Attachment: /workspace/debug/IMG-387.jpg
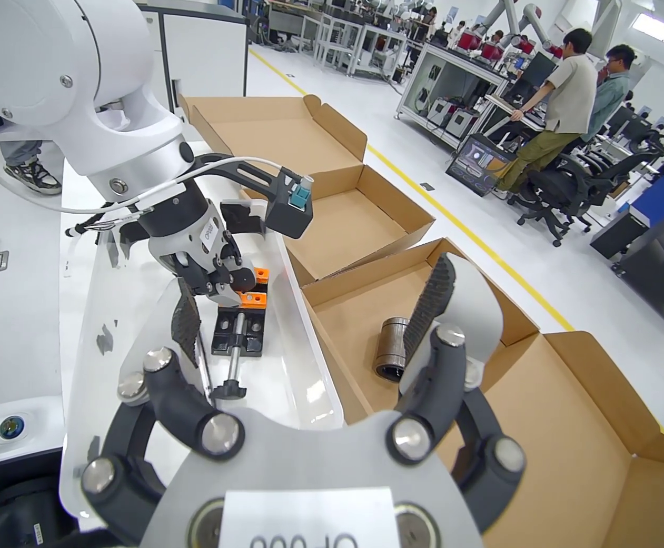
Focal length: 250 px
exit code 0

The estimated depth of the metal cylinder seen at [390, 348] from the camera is 32.4 centimetres.
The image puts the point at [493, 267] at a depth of 191.6 centimetres.
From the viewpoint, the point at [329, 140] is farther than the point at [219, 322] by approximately 29.0 centimetres.
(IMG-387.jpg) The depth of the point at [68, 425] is 16.3 centimetres.
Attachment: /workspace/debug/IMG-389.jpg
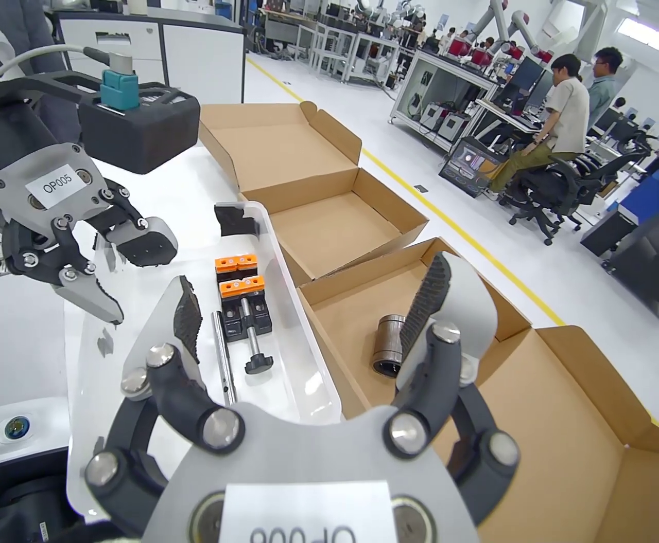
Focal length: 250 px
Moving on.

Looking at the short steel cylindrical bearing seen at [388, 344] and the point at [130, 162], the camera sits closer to the point at [130, 162].
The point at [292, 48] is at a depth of 424.6 centimetres.
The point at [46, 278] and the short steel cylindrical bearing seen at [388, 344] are 32.9 centimetres apart.
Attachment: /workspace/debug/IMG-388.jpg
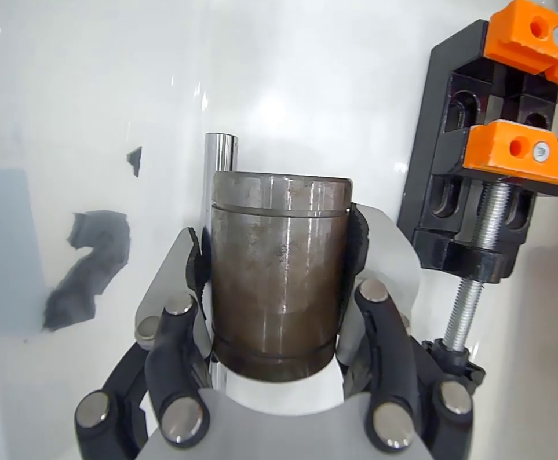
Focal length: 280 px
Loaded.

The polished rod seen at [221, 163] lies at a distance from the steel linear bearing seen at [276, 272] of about 5.9 centimetres.
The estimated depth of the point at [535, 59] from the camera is 9.5 centimetres.
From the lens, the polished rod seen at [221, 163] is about 12.3 centimetres away.
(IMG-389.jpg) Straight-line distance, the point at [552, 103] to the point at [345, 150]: 252.2 centimetres.
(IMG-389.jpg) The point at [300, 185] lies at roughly 50.5 centimetres from the camera.
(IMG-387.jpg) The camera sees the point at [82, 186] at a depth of 40.6 centimetres.
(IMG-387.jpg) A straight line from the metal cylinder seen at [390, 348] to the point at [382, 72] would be 553.7 centimetres long.
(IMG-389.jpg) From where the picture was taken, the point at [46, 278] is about 15.3 centimetres away.
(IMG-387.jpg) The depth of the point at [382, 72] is 433.3 centimetres.
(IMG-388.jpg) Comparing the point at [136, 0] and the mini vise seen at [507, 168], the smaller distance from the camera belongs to the mini vise seen at [507, 168].
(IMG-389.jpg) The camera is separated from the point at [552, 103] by 188.6 centimetres.
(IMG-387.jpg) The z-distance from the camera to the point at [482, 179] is 253.5 centimetres.
